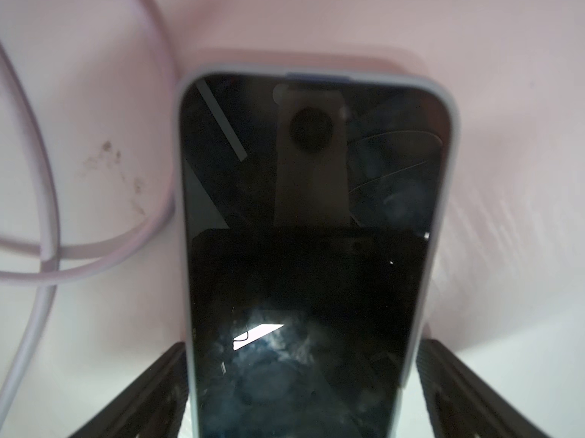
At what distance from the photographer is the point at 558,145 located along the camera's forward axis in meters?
0.071

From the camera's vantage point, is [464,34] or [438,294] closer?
[464,34]

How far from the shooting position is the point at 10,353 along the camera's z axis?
107 mm

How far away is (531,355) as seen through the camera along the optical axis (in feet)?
0.308

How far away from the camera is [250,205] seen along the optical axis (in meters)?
0.072

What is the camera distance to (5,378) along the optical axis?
112mm

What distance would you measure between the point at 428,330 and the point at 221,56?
4.31 inches

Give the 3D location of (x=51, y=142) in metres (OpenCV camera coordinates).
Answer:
(-0.075, -0.022, 0.082)

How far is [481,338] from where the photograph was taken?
93 mm

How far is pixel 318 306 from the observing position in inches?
3.10

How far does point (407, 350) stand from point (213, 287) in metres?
0.065

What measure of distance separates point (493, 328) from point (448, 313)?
1.8cm

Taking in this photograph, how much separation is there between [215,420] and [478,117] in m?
0.127

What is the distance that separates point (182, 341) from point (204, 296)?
33mm

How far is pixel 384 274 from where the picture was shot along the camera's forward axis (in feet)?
0.249

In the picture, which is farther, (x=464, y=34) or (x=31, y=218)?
(x=31, y=218)

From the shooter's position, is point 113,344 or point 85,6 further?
point 113,344

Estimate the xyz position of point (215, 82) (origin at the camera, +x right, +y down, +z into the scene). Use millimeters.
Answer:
(-19, -32, 64)

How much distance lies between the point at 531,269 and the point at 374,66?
8.2cm

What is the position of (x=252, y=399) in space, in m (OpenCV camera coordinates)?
(-0.014, 0.058, 0.090)

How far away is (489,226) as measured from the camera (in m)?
0.081
